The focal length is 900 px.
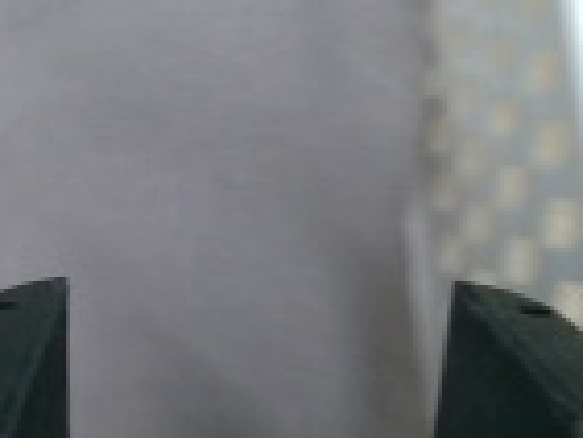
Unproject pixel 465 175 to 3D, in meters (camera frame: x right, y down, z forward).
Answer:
(0.035, -0.009, 0.193)

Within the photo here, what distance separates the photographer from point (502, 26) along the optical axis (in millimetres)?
174

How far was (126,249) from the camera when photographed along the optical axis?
178mm

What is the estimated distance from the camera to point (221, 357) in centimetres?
17.5

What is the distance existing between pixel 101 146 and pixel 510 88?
7.9 centimetres

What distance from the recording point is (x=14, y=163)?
0.18 m

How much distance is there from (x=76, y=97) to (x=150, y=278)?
4.0 centimetres

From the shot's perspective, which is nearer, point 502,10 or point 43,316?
point 43,316

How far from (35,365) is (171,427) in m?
0.09

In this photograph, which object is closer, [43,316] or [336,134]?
[43,316]

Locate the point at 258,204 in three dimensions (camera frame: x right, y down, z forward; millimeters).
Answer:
(-7, -3, 184)

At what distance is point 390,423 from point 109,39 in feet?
0.32

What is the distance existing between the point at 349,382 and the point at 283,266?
26mm

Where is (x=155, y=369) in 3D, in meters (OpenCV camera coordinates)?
(-0.027, 0.030, 0.173)

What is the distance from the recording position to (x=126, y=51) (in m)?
0.18

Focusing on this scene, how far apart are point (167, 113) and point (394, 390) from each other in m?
0.07

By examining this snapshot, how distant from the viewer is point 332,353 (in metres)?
0.18

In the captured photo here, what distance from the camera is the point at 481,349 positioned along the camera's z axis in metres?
0.09

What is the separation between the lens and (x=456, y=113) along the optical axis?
19.7cm

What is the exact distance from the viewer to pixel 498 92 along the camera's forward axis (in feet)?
0.58
